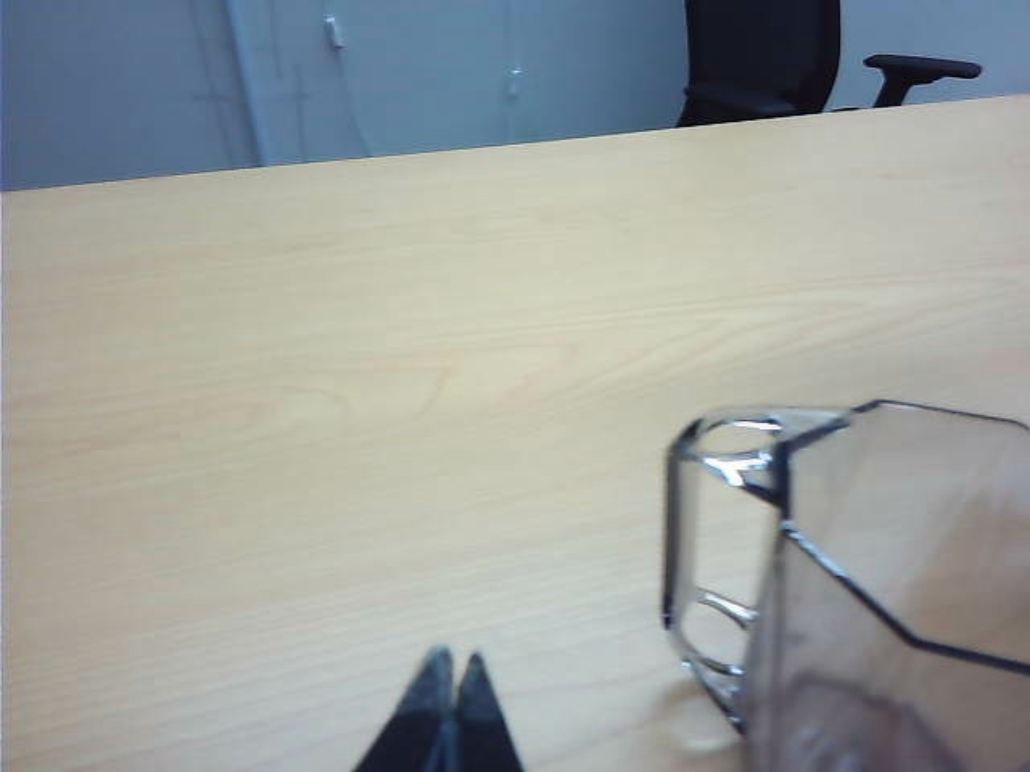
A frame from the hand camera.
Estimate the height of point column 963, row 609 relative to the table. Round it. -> 5 cm
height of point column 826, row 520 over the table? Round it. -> 7 cm
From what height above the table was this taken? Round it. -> 22 cm
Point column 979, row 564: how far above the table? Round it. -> 6 cm
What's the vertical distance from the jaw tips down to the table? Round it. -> 13 cm
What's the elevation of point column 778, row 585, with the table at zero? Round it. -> 9 cm
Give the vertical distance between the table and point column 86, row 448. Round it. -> 0 cm
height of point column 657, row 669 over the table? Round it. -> 0 cm
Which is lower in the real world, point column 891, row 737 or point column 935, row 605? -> point column 935, row 605
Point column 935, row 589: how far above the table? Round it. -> 5 cm
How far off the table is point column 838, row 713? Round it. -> 7 cm
